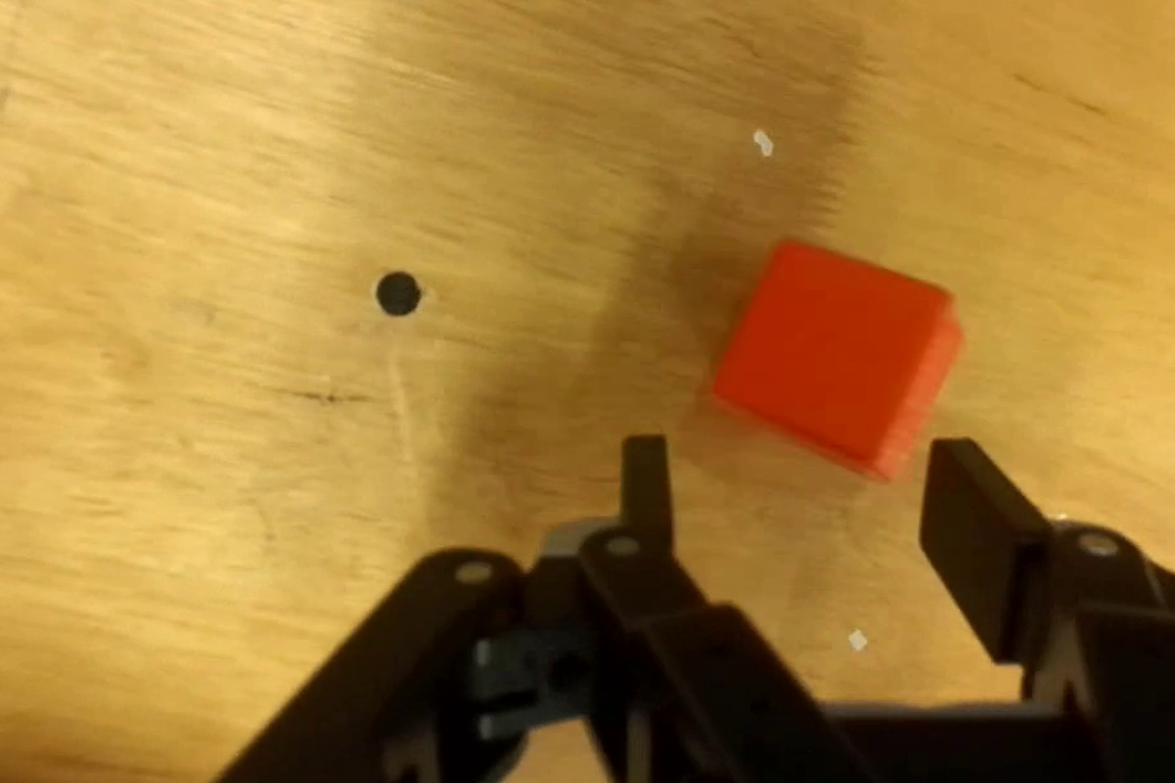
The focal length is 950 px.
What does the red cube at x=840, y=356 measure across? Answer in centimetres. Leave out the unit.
4.3
